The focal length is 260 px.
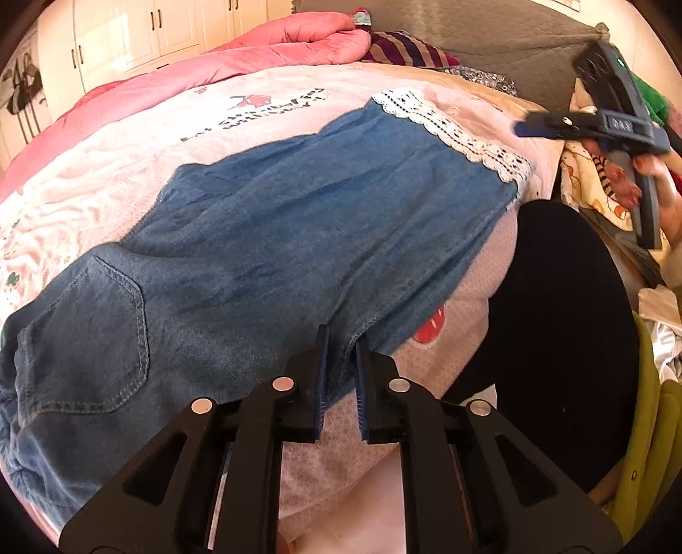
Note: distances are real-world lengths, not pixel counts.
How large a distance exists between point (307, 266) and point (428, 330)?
8.3 cm

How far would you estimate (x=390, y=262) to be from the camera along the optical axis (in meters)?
0.147

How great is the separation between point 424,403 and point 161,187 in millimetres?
301

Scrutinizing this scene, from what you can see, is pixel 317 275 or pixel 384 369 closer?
pixel 384 369

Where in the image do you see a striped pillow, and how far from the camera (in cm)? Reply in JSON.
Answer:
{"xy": [405, 50], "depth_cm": 80.8}

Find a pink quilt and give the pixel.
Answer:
(255,47)

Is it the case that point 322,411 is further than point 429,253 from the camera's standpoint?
No

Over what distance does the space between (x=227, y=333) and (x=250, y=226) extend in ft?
0.233

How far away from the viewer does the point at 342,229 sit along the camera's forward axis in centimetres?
16.1

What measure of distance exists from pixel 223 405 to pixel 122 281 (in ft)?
0.368

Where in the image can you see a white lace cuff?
[452,128]

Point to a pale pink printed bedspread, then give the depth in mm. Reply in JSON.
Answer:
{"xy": [127, 170], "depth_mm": 253}

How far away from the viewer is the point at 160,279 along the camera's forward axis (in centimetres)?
12.4

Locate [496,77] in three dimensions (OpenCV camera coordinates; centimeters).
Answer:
(70.8, -88.3, 78.0)

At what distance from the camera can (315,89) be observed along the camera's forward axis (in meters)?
0.388

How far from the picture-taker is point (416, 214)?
0.170 meters

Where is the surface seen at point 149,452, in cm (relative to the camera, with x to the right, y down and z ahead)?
(-4.8, 4.5, 4.0)

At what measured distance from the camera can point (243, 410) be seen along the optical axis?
2.42 inches

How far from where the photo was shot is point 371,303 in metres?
0.133

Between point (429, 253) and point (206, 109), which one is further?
point (206, 109)

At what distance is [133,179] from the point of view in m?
0.237
